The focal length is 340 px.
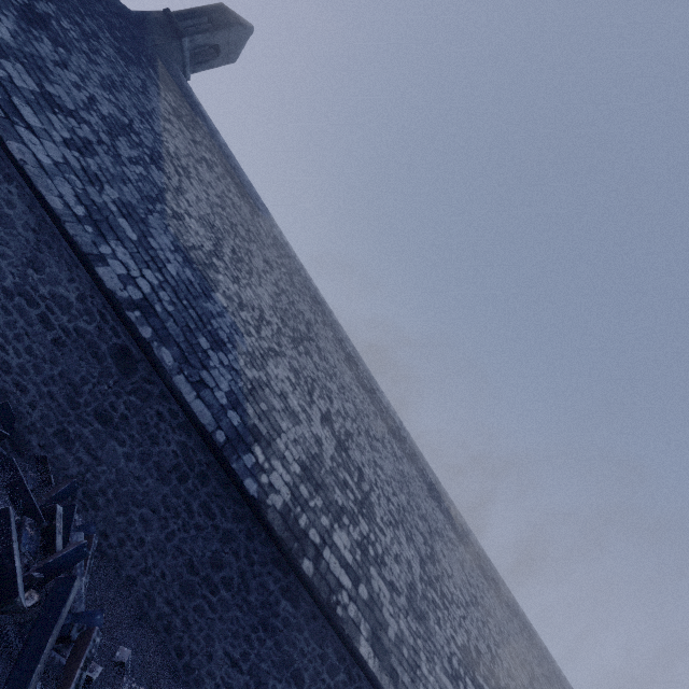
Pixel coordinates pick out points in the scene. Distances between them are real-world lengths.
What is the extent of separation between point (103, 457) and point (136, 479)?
2.26ft

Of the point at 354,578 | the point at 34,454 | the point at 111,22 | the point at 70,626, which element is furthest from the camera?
the point at 111,22

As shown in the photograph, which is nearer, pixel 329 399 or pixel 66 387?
pixel 66 387

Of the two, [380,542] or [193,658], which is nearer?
[193,658]

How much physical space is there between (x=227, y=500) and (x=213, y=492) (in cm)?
31

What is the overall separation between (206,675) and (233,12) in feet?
72.2

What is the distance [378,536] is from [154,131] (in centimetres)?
1348

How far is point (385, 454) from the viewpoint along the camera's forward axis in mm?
12859

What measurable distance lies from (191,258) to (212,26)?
1215 centimetres

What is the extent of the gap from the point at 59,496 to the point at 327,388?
724 cm

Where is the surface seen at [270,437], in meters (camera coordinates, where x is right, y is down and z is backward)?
(-1.71, 2.15, -7.97)

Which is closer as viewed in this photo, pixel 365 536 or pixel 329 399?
pixel 365 536

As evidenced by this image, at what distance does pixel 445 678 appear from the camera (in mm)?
8906

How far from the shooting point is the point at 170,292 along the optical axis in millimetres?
7633

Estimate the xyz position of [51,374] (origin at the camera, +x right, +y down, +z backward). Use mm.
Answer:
(-5173, 522, -6074)

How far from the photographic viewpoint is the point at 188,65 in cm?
1471

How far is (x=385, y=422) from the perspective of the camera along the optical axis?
14508mm

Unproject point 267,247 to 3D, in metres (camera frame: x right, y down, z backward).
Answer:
(-2.91, -3.68, -13.01)

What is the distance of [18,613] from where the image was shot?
375 centimetres

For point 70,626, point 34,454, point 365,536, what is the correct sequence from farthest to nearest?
point 365,536
point 34,454
point 70,626

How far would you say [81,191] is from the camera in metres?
6.99

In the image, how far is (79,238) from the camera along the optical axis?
251 inches

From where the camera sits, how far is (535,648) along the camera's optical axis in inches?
610
